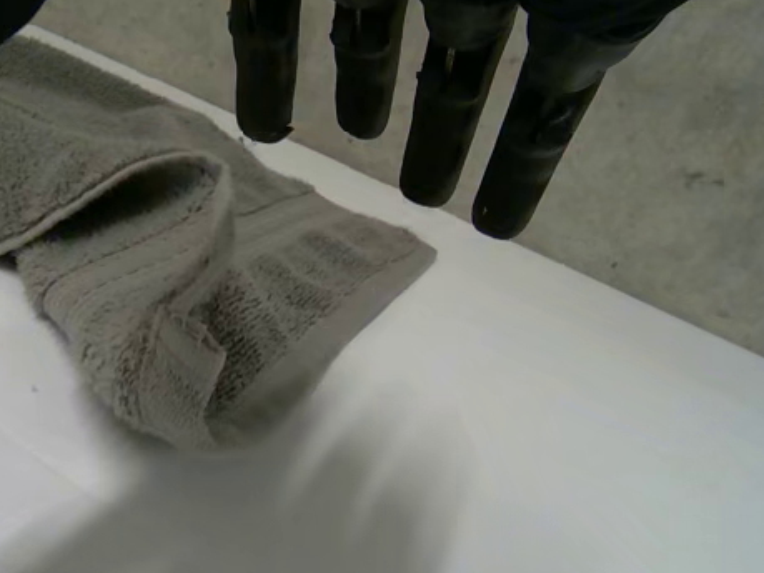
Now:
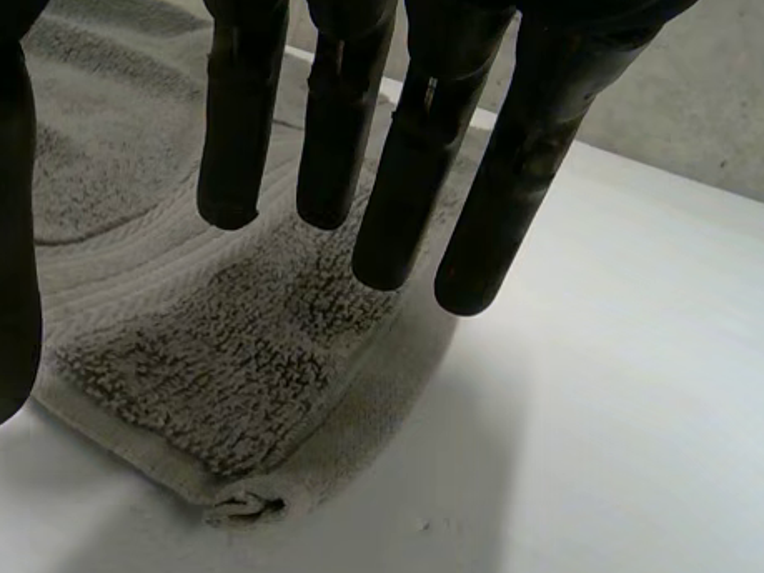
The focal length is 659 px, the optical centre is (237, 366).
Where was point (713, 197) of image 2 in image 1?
[602, 295]
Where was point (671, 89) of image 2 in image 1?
[572, 195]
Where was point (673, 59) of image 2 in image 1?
[573, 169]
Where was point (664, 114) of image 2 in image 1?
[566, 216]
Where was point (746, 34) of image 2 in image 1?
[632, 156]
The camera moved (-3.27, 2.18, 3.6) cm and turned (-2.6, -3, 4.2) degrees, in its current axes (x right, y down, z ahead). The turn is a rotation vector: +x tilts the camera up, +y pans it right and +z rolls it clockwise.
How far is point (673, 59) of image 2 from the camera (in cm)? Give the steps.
Same point in image 1: (573, 169)
Lens distortion: small
Without the rotation = (573, 169) rotated by (2.6, 3, -4.2) degrees = (606, 103)
Disparity in x = 606 - 673 = -67 px
Pixels from centre = 606 - 237 = 369 px
Depth = (focal length · move right - pixels from centre · move ahead) / disparity = (659 · (-3.27) - 369 · 3.6) / (-67) = (-2154.93 - 1328.4) / (-67) = -3483.33 / (-67) = 52.0 cm
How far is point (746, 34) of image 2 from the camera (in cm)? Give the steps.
Same point in image 1: (632, 156)
Lens distortion: small
Without the rotation = (632, 156) rotated by (2.6, 3, -4.2) degrees = (669, 84)
Disparity in x = 669 - 746 = -77 px
Pixels from centre = 669 - 237 = 432 px
Depth = (focal length · move right - pixels from centre · move ahead) / disparity = (659 · (-3.27) - 432 · 3.6) / (-77) = (-2154.93 - 1555.2) / (-77) = -3710.13 / (-77) = 48.2 cm
